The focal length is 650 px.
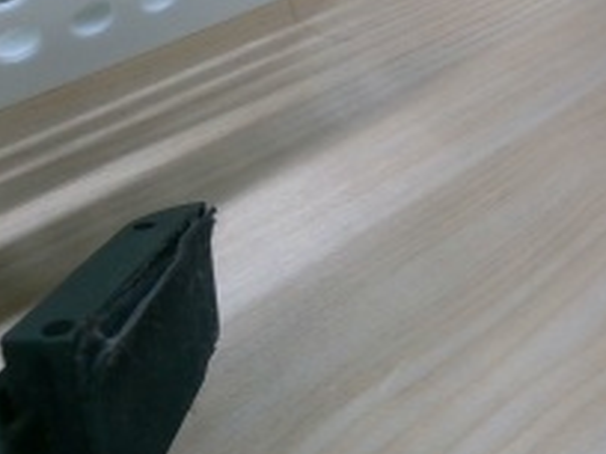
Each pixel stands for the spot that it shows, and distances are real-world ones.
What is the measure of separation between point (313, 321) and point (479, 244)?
0.046 m

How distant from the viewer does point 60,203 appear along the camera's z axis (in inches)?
5.40

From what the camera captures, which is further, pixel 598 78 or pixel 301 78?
pixel 598 78

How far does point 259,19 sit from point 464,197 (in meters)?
0.070

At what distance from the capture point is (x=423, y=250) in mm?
149

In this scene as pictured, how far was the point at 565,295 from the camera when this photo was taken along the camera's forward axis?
15.2 cm

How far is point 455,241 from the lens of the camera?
15.2 centimetres

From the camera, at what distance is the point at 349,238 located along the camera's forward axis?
14.7cm

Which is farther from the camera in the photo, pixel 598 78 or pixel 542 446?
pixel 598 78

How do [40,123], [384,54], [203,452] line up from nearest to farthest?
[203,452] → [40,123] → [384,54]

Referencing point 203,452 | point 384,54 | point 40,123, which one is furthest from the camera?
point 384,54

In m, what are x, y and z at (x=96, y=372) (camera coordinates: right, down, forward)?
(-0.019, 0.014, 0.067)

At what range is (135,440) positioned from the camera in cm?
7.5

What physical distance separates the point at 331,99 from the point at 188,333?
89 millimetres

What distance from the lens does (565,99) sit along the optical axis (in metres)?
0.180

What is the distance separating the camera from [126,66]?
0.503ft

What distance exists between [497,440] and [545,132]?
86 millimetres

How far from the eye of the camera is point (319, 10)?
17.3cm

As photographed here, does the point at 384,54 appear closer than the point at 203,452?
No

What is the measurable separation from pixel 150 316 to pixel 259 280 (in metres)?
0.062

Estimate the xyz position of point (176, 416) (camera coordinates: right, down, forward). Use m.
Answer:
(-0.015, 0.024, 0.087)

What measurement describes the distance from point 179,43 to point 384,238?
0.225ft

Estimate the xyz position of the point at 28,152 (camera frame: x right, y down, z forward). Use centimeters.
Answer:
(-5.5, -1.5, 14.0)
